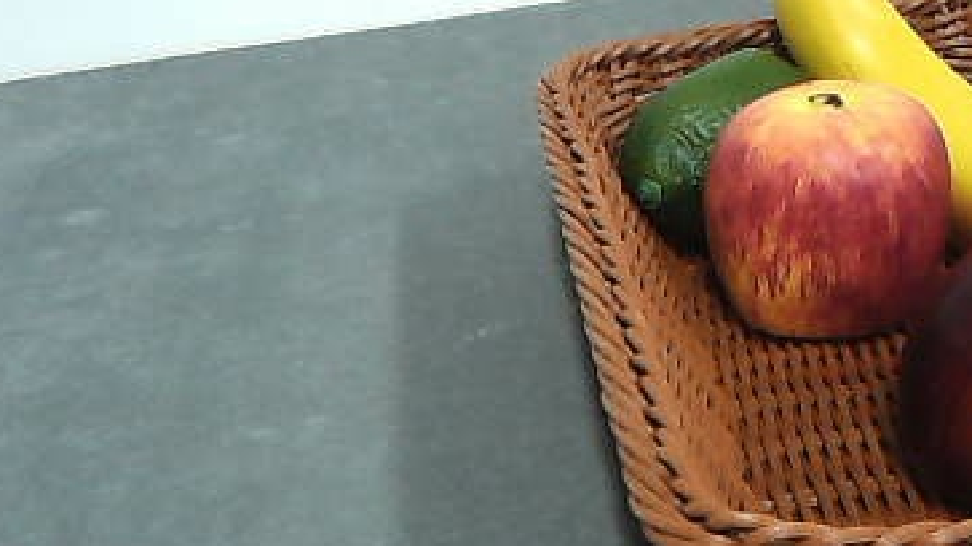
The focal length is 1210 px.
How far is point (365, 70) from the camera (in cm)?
64.6
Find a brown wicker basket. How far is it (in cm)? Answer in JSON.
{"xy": [772, 493], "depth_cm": 30.6}
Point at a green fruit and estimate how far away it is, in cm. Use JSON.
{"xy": [665, 148], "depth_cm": 38.5}
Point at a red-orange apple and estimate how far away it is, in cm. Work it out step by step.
Pixel: (826, 180)
Opposite edges: (827, 81), (827, 335)
Size in pixels = 335 - 81 = 254 px
Physical size ~ 7.2 cm
Depth = focal length * physical size / size in pixels = 1210 * 7.2 / 254 = 34.3 cm
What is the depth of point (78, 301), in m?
0.457
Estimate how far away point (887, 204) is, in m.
0.322
